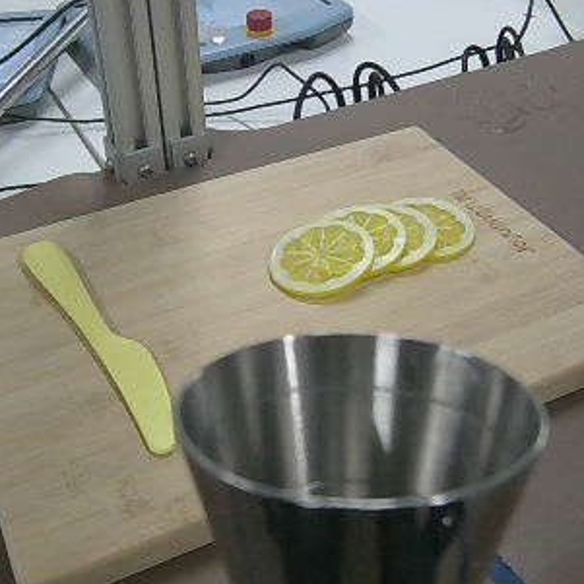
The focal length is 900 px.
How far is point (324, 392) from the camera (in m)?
0.148
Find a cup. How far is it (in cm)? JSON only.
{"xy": [361, 462], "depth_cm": 15.1}
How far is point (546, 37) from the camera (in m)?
1.027
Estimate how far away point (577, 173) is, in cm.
60.1
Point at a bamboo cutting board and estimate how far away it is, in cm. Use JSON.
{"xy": [94, 509], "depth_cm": 36.9}
